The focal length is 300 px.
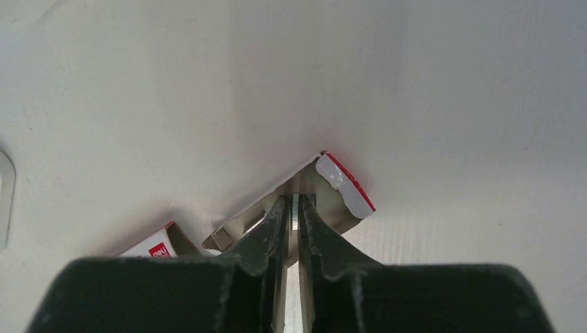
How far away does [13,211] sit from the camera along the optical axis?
16.1 cm

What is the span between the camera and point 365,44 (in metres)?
0.13

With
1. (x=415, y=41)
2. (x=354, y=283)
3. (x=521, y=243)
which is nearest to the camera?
(x=354, y=283)

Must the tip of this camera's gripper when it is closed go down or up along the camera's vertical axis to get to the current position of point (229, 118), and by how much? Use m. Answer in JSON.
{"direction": "up", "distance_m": 0.040}

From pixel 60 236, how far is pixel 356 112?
0.17m

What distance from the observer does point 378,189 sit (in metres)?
0.15

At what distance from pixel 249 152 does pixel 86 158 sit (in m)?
0.09

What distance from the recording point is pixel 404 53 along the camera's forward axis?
13.2cm

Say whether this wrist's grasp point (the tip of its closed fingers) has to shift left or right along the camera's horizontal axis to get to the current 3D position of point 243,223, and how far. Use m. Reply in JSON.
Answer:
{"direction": "left", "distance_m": 0.025}

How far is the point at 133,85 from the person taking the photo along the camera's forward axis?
141mm

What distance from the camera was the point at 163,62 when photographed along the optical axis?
0.14 m

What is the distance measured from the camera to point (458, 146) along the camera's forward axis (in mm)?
141

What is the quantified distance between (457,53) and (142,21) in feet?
0.46

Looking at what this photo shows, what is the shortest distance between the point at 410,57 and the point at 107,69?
140 millimetres

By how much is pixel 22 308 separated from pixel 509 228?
28.1cm

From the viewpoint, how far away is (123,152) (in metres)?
0.15

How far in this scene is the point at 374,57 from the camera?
13.3 centimetres

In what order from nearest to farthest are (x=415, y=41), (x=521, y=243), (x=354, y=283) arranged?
(x=354, y=283)
(x=415, y=41)
(x=521, y=243)

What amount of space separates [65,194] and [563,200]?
0.26 metres

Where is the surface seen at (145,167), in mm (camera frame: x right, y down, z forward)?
(-77, 0, 151)

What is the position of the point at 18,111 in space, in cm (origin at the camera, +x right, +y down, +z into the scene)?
(-13.8, -2.8, 14.6)

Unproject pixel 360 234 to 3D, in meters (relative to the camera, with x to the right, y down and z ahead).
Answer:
(0.033, 0.035, 0.155)

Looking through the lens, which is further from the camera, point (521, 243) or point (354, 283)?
point (521, 243)

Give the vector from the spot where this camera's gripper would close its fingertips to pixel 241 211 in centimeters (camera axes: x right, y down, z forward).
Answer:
(-2.6, 0.6, 0.4)

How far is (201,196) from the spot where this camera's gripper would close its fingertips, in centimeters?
4.8

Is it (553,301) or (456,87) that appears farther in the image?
(553,301)
